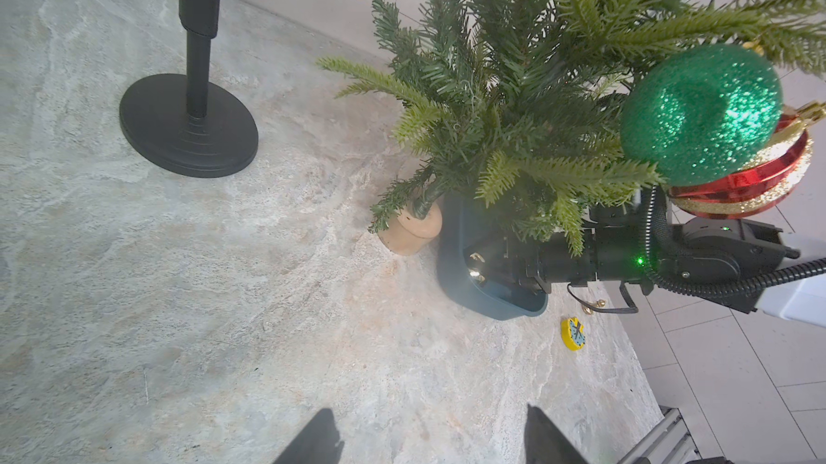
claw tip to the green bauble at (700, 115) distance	151 mm
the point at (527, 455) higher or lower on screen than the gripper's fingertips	lower
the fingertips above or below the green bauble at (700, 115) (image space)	below
